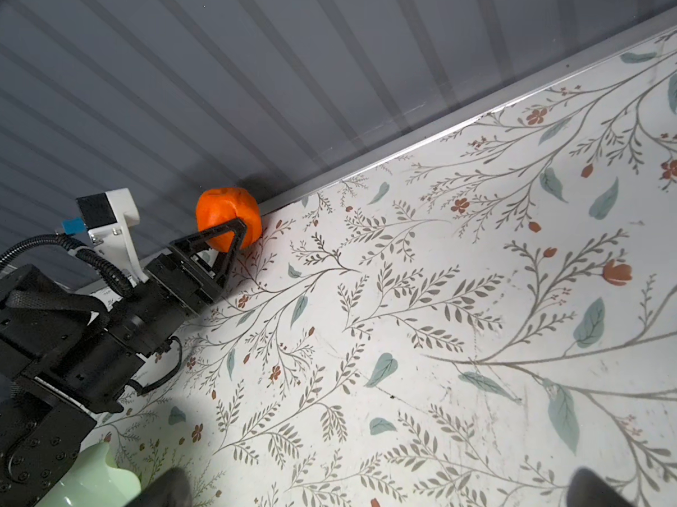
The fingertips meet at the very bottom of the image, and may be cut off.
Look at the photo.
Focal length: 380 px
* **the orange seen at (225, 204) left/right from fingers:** left: 0.161 metres
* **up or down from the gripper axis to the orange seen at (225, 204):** down
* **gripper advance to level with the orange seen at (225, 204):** 0.334 metres
